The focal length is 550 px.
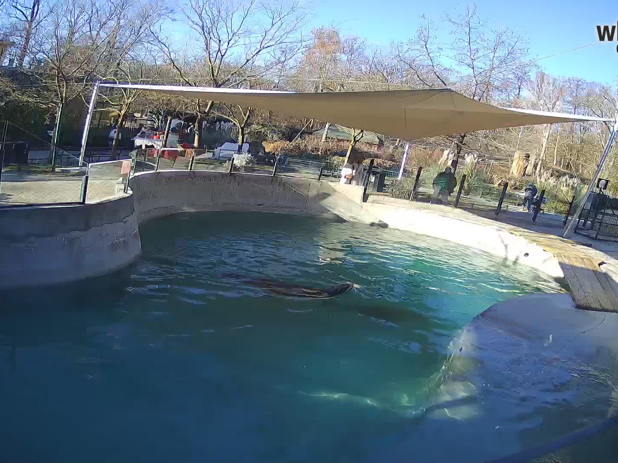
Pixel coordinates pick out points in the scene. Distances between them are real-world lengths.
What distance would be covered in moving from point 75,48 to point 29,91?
2716 mm

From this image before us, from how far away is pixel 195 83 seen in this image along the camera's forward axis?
21904mm

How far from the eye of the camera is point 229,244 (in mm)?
11938

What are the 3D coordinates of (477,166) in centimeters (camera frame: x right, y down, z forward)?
(816, -318, 2706)

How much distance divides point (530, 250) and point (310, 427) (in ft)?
29.8

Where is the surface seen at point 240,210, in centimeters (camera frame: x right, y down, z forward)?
(-200, -62, 1609)

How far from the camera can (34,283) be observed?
786 centimetres

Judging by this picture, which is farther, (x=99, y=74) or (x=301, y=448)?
(x=99, y=74)

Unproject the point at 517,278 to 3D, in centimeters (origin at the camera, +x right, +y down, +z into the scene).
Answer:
(438, 100, 1173)

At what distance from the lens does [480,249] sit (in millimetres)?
14186

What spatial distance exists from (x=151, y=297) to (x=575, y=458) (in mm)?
7201

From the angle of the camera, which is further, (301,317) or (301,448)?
(301,317)

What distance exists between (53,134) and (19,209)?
28.5 ft

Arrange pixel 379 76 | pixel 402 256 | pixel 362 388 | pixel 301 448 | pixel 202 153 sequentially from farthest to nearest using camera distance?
1. pixel 379 76
2. pixel 202 153
3. pixel 402 256
4. pixel 362 388
5. pixel 301 448

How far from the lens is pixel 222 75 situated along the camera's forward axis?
22.6 m

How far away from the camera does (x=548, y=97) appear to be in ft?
141

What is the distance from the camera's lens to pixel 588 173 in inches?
1212

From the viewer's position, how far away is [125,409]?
530 cm

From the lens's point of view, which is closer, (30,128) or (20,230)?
(20,230)

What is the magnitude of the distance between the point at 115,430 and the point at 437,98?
23.4 feet

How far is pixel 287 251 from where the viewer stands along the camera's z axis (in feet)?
39.6

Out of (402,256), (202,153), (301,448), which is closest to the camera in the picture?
(301,448)

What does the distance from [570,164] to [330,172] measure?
21071 mm
